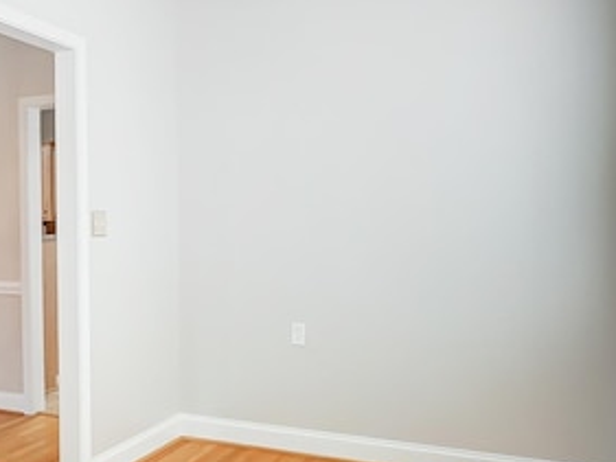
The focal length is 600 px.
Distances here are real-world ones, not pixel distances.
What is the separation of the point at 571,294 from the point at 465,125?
88cm

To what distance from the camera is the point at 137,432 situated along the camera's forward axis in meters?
3.02

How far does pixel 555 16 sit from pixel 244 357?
2210 millimetres

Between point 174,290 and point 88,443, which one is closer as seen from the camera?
point 88,443

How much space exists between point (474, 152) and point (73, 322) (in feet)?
6.57

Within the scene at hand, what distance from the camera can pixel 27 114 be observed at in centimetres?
376

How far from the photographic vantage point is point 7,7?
7.40ft

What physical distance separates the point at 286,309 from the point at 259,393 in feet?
1.60

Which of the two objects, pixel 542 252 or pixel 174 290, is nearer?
pixel 542 252

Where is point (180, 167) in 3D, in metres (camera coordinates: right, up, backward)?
(-0.74, 0.36, -3.41)

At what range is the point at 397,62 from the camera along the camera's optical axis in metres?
3.03

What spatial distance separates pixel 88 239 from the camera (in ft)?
8.84

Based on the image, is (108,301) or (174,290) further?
(174,290)

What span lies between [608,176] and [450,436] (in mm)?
1361

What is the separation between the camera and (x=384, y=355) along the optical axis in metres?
3.04

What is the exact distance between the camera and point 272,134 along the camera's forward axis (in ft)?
10.6

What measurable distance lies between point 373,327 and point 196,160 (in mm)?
1335

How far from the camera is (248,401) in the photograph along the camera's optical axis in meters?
3.28

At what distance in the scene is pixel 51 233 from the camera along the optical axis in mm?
4295

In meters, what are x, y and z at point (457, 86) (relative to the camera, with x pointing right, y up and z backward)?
(0.67, 0.66, -2.94)

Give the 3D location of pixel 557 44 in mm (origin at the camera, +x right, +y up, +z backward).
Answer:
(1060, 801, -2814)
